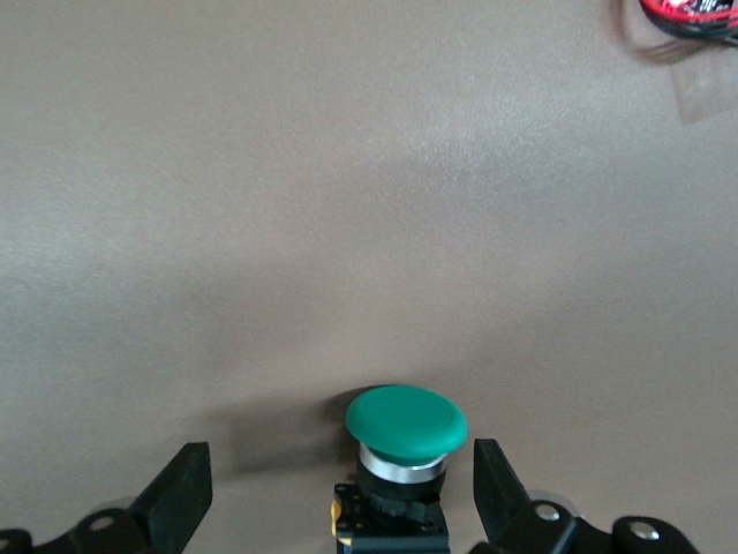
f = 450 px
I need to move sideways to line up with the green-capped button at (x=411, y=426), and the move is 2.2 cm right.
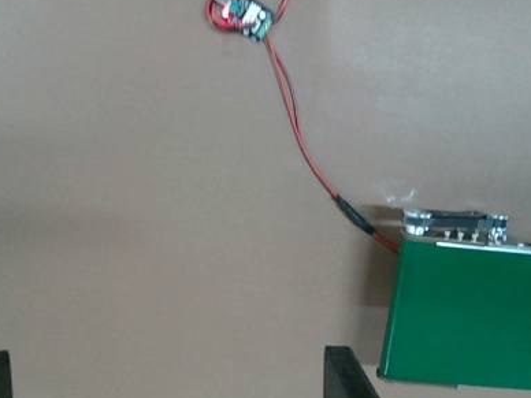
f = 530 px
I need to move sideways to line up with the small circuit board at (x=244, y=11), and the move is 5.1 cm right.
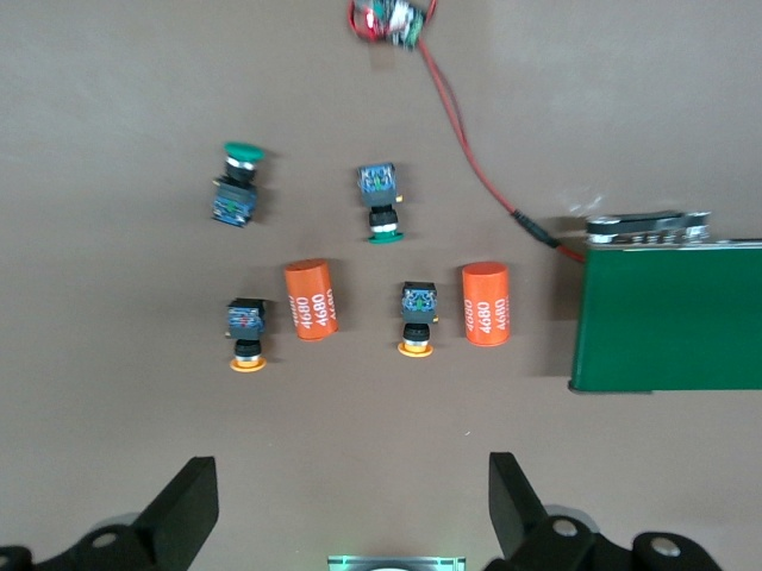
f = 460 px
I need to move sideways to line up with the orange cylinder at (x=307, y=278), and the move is 6.9 cm left.
